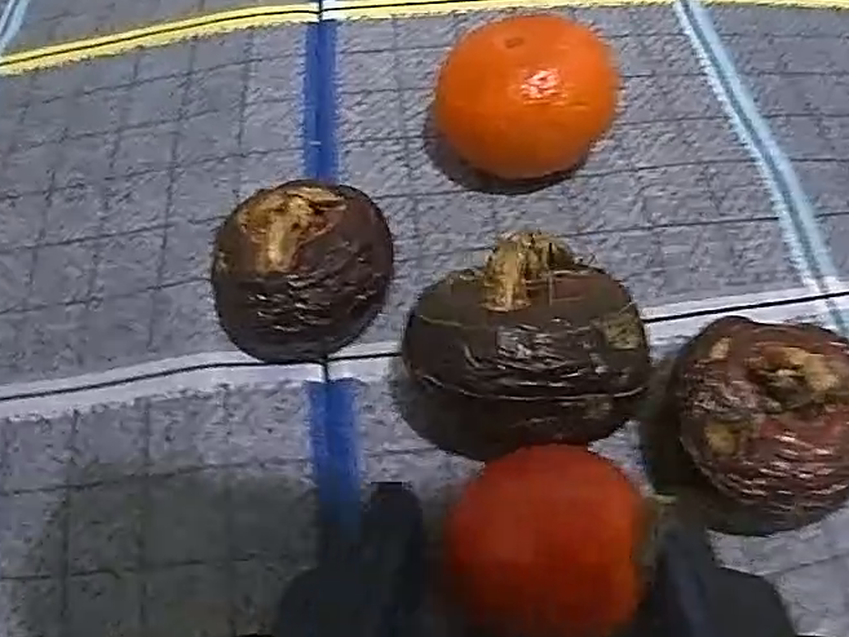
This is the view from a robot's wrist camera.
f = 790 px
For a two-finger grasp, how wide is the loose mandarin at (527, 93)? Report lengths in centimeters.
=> A gripper closing on the loose mandarin at (527, 93) needs an opening of about 3.7 centimeters.
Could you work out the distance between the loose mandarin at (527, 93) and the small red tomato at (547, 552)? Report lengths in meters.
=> The distance separating the loose mandarin at (527, 93) and the small red tomato at (547, 552) is roughly 0.089 meters.
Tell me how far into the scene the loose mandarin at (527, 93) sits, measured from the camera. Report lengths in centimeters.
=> The distance between the lens and the loose mandarin at (527, 93) is 15.2 centimeters.
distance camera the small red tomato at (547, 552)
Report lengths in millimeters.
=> Measured from the camera, the small red tomato at (547, 552) is 103 millimeters away.
